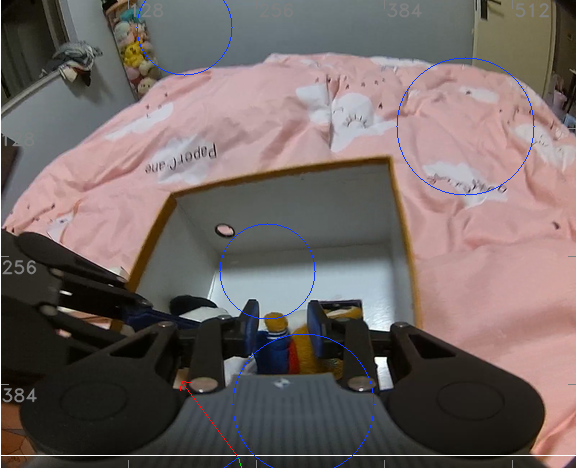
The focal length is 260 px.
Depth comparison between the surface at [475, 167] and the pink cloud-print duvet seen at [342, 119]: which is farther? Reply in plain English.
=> The pink cloud-print duvet seen at [342, 119] sits farther back.
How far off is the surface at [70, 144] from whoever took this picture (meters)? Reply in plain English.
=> 1.122 meters, roughly.
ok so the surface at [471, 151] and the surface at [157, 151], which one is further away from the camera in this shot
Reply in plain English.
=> The surface at [157, 151].
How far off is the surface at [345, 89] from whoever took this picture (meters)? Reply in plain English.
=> Looks like 0.480 meters.
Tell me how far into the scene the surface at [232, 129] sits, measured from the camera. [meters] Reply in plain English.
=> It's about 0.420 meters away.
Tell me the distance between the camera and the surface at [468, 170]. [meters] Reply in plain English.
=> 0.338 meters, roughly.
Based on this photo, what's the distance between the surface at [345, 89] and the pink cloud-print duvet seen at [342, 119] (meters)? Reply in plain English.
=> roughly 0.097 meters
